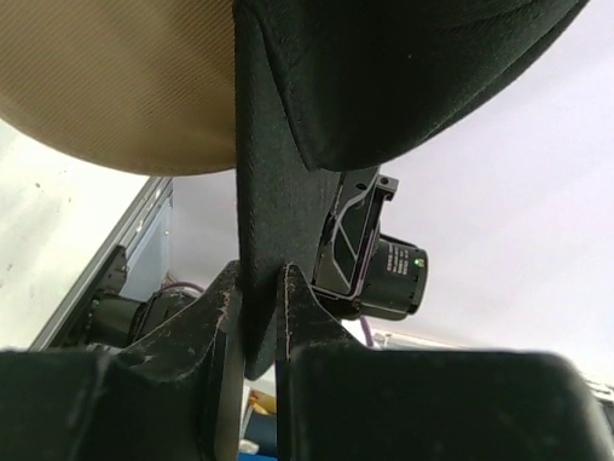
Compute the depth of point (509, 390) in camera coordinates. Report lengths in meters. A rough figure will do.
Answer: 0.03 m.
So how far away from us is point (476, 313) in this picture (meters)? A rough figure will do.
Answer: 0.94 m.
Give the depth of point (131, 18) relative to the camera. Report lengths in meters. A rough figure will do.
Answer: 0.11 m.
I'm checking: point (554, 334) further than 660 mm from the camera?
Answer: Yes.
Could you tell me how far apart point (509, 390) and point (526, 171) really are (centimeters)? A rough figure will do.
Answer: 76 cm.
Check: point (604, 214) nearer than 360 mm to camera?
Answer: No.
